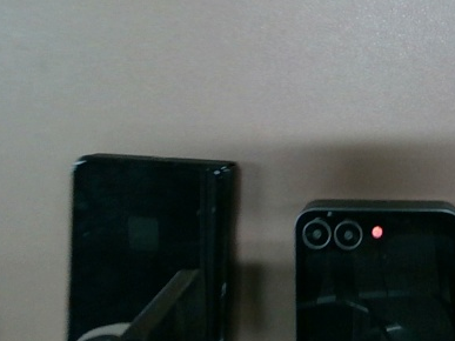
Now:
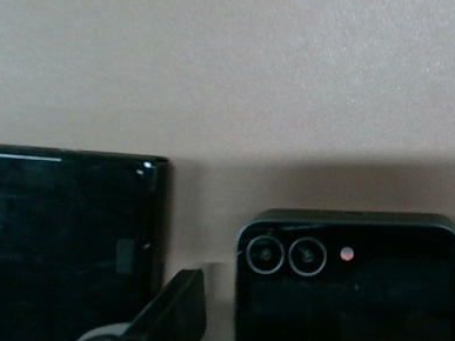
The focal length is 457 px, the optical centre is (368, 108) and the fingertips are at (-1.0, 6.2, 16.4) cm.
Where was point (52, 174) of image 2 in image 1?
[149, 177]
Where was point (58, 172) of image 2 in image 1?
[154, 175]
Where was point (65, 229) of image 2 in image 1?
[160, 221]
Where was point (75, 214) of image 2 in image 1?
[168, 207]
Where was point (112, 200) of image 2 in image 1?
[195, 196]
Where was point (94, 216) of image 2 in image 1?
[182, 209]
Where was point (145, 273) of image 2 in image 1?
[217, 255]
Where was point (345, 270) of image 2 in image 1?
[376, 244]
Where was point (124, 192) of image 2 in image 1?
[204, 190]
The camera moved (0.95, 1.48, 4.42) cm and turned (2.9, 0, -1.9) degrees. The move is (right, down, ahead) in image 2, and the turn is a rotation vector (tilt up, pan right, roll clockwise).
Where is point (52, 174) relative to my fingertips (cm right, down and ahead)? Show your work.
Same point in image 1: (149, 177)
Lens distortion: small
With the camera's turn undone = (149, 177) rotated by (-2.9, 0, 1.9) degrees = (145, 193)
Disparity in x = 145 - 52 = 93 px
Pixels from centre = 145 - 368 = -223 px
Depth = (focal length · move right - pixels from centre · move ahead) / disparity = (457 · 0.95 - (-223) · 4.42) / 93 = (434.15 - (-985.66)) / 93 = 1419.81 / 93 = 15.3 cm
Right of the camera = (x - centre x) · depth / focal length = (52 - 368) · 15.3 / 457 = -10.6 cm
Down from the camera = (y - centre y) · depth / focal length = (174 - 108) · 15.3 / 457 = 2.2 cm
Offset = (right, down, depth) - fingertips = (-10.6, 2.2, 15.3) - (-1.0, 6.2, 16.4) = (-9.6, -4.0, -1.1) cm
Would closing now pinch that exact spot? no
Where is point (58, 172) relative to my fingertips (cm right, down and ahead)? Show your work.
Same point in image 1: (154, 175)
Lens distortion: small
With the camera's turn undone = (154, 175) rotated by (-2.9, 0, 1.9) degrees = (150, 192)
Disparity in x = 150 - 58 = 92 px
Pixels from centre = 150 - 368 = -218 px
Depth = (focal length · move right - pixels from centre · move ahead) / disparity = (457 · 0.95 - (-218) · 4.42) / 92 = (434.15 - (-963.56)) / 92 = 1397.71 / 92 = 15.2 cm
Right of the camera = (x - centre x) · depth / focal length = (58 - 368) · 15.2 / 457 = -10.3 cm
Down from the camera = (y - centre y) · depth / focal length = (172 - 108) · 15.2 / 457 = 2.1 cm
Offset = (right, down, depth) - fingertips = (-10.3, 2.1, 15.2) - (-1.0, 6.2, 16.4) = (-9.3, -4.1, -1.2) cm
Would closing now pinch that exact spot? no
